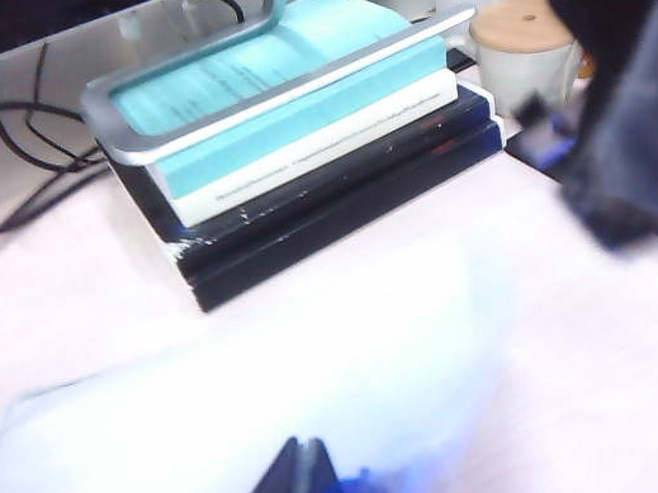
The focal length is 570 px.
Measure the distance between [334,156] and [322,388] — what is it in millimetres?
181

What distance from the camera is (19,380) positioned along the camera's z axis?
40.3cm

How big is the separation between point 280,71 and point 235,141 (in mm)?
87

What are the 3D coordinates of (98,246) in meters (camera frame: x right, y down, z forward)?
(-0.193, 0.000, 0.497)

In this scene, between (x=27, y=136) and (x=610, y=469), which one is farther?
(x=27, y=136)

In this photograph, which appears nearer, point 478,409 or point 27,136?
point 478,409

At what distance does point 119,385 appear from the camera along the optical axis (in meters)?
0.382

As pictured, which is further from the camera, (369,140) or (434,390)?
(369,140)

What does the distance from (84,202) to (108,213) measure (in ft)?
0.119

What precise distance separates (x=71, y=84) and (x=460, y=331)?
0.385 metres

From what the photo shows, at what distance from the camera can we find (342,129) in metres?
0.442

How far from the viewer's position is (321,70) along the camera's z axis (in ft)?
1.458

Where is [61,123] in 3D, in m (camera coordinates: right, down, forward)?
(-0.246, -0.114, 0.545)

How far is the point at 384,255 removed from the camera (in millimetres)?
428

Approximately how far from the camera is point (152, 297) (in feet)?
1.443

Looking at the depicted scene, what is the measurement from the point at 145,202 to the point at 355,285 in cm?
17.3

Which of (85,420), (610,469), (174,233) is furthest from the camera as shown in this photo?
(174,233)

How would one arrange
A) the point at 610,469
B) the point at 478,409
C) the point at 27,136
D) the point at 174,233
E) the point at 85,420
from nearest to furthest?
the point at 610,469
the point at 478,409
the point at 85,420
the point at 174,233
the point at 27,136

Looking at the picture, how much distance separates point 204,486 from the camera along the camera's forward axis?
321mm

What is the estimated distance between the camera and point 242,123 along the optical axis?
414mm

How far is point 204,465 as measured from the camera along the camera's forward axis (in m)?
0.330

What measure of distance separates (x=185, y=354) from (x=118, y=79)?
0.245 meters

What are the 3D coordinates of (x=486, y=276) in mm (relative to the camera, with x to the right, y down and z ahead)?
(109, 21, 393)
